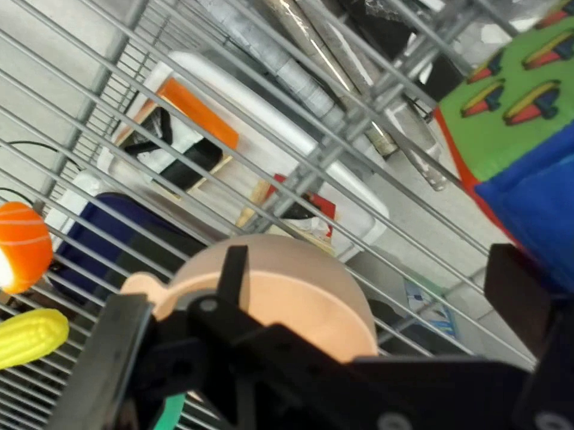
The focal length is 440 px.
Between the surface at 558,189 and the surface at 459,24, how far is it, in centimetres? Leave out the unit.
9
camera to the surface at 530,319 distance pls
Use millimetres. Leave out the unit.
133
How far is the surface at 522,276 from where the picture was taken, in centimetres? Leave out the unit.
14
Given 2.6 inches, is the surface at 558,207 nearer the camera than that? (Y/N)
N
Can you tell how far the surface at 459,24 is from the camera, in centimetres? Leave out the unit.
18
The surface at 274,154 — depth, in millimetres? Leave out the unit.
703
